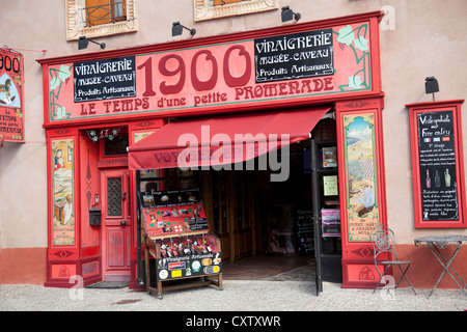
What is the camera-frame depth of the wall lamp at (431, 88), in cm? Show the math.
Opposite edges: (431, 76), (433, 101)
Actual size across the line of sight ≈ 35.5 cm
Apparent size = √((433 - 431)² + (101 - 76)²) = 25 px
Focal length ≈ 520 px
Depth = focal length × actual size / apparent size = 520 × 35.5 / 25 = 738.4 cm
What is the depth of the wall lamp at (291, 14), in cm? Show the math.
Opposite edges: (280, 14), (301, 14)
Actual size across the line of sight ≈ 31.9 cm
Apparent size = 301 - 280 = 21 px
Depth = focal length × actual size / apparent size = 520 × 31.9 / 21 = 789.9 cm
